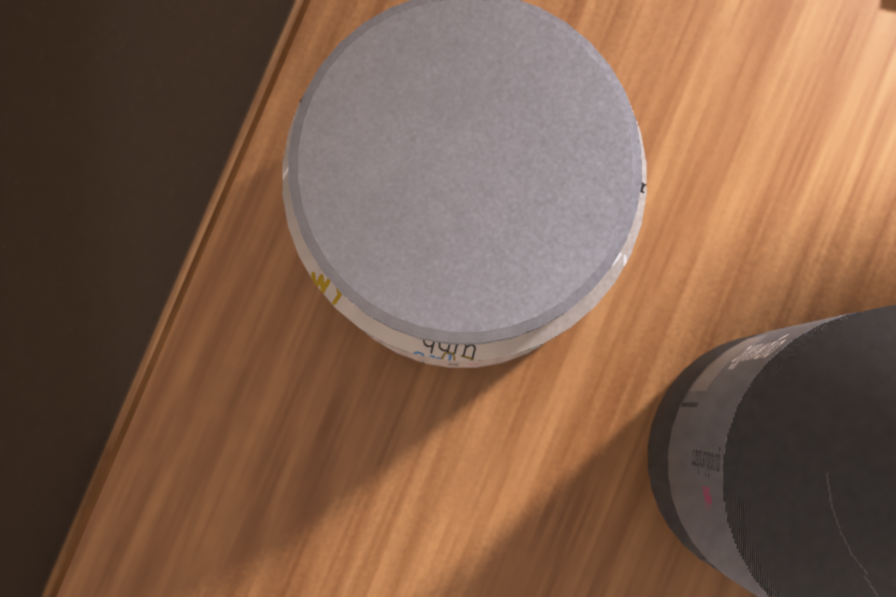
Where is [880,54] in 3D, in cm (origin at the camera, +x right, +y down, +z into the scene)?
(10.7, -6.0, 41.9)

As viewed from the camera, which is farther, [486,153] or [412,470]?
[412,470]

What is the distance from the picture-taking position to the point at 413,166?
0.320 meters

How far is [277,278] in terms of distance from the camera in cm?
41.6

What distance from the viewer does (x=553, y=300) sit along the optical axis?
0.318 m

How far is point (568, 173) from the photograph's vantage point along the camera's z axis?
320 mm

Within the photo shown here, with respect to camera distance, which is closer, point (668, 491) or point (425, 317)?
point (425, 317)

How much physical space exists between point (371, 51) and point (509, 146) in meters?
0.032

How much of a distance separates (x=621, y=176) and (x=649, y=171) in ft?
0.326

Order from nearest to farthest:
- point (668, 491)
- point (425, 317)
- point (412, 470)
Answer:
point (425, 317), point (668, 491), point (412, 470)

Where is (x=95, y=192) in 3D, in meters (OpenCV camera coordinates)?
(-0.208, -0.062, 1.002)

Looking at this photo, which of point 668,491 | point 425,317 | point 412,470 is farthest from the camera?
point 412,470

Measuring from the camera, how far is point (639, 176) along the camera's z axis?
1.054 ft

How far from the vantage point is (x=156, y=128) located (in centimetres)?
108.5

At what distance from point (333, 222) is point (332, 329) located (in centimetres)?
9.9

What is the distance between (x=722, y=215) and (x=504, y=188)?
112mm

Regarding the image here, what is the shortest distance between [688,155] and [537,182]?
108mm

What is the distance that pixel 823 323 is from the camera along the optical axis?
300 mm

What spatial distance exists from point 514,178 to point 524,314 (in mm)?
26

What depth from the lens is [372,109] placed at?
1.052 ft

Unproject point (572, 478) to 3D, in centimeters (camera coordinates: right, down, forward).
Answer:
(3.0, 4.4, 41.3)

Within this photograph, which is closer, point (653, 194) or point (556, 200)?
point (556, 200)

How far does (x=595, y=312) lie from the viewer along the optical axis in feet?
1.363
